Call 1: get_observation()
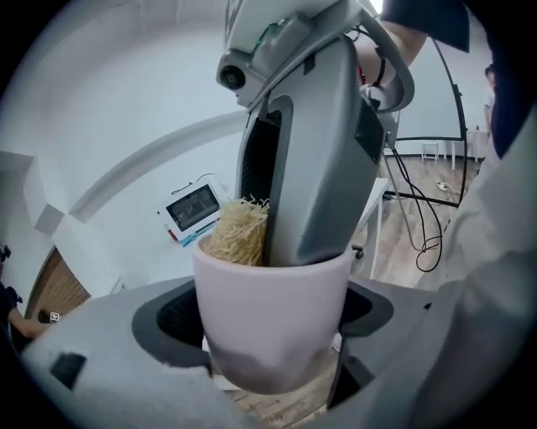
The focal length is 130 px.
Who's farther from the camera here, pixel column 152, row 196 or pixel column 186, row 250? pixel column 152, row 196
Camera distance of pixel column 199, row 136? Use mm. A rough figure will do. around 945 mm
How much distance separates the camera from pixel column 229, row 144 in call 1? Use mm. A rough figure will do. around 1085 mm
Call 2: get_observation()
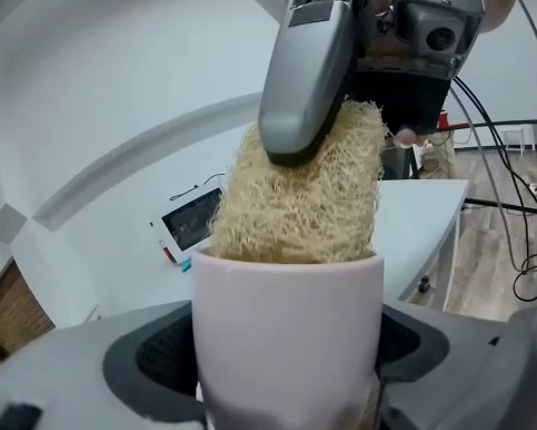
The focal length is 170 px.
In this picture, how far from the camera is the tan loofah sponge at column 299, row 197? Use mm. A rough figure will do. around 64 mm
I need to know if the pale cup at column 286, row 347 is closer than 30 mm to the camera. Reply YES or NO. NO
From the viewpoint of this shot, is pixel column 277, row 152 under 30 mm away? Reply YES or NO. NO
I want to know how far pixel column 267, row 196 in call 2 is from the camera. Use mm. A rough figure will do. around 68 mm
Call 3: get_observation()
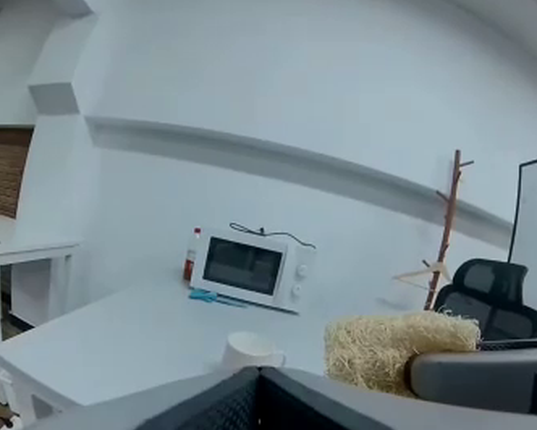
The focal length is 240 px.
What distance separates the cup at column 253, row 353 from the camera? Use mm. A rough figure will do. around 345 mm
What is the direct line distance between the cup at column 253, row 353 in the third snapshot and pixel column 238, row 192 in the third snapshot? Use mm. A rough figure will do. around 1066 mm
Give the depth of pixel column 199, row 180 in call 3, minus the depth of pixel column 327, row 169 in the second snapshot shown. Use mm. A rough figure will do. 1286 mm
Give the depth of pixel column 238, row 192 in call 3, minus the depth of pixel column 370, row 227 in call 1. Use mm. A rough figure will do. 857 mm
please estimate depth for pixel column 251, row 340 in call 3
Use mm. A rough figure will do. around 376 mm
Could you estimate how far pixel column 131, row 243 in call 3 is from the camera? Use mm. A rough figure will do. around 1320 mm
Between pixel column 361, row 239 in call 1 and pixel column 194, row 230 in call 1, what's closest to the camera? pixel column 194, row 230 in call 1
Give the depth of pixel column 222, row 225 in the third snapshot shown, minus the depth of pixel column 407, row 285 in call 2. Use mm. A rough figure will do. 1163 mm
